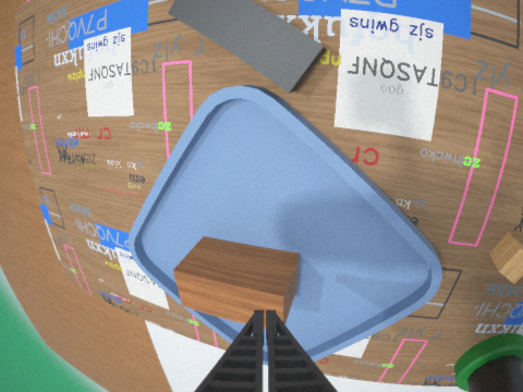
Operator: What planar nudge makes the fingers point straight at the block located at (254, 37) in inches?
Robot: 0 inches to the left, 6 inches up
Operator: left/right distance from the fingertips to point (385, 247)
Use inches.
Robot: 3 inches to the right
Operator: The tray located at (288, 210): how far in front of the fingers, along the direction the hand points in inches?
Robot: 3 inches
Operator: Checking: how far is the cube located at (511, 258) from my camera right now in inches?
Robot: 6 inches
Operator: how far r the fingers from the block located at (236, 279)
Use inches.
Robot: 2 inches
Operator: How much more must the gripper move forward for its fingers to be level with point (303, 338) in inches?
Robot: 4 inches
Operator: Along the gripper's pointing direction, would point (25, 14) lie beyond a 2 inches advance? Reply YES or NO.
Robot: YES
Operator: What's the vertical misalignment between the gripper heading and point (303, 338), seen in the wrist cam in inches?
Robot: 4 inches down
